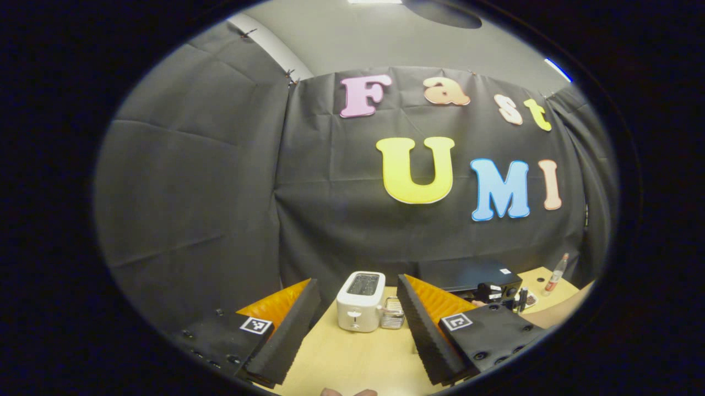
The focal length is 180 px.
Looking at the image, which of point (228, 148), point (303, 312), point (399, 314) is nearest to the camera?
point (303, 312)

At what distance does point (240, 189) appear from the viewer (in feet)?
1.94

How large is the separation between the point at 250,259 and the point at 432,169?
883 mm

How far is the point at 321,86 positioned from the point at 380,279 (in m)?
1.17

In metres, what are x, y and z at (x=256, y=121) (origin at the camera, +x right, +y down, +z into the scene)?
(-0.449, -0.427, 0.650)

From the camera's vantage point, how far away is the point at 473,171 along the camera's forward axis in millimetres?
641

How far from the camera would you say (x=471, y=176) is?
64.4 cm

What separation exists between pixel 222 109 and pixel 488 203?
120.1cm

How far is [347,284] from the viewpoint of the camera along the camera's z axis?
1.737 ft

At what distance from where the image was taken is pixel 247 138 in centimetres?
61.0

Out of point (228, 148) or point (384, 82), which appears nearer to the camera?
point (228, 148)

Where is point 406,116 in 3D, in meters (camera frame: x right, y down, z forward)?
(0.262, -0.474, 0.743)

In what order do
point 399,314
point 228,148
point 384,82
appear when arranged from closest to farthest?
point 399,314
point 228,148
point 384,82

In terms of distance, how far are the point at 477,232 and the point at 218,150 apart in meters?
1.11

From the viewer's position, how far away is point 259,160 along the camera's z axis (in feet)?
2.27

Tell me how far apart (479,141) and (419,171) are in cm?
37.4

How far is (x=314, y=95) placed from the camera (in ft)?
2.76

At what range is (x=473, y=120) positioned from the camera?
0.64 metres

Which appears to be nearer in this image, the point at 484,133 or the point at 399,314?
the point at 399,314

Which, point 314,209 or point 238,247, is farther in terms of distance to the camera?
point 314,209

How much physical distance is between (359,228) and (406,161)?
39.0cm

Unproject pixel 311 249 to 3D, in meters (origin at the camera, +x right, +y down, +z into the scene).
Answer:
(-0.202, 0.263, 0.803)

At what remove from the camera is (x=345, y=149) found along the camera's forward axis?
0.80 m
